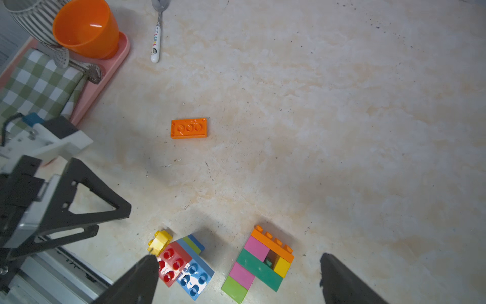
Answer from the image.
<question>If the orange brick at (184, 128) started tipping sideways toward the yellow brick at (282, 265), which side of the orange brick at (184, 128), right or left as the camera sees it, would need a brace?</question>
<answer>Right</answer>
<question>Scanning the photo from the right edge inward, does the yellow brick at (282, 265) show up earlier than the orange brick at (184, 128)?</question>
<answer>Yes</answer>
